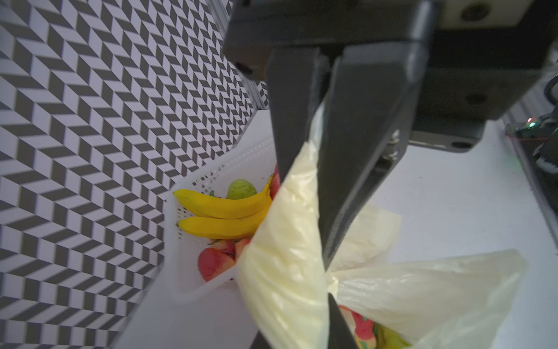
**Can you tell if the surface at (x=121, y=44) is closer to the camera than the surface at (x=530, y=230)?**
No.

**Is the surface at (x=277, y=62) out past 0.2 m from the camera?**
No.

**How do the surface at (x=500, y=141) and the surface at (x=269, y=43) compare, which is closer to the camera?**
The surface at (x=269, y=43).

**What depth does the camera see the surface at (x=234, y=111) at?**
~0.671 m.

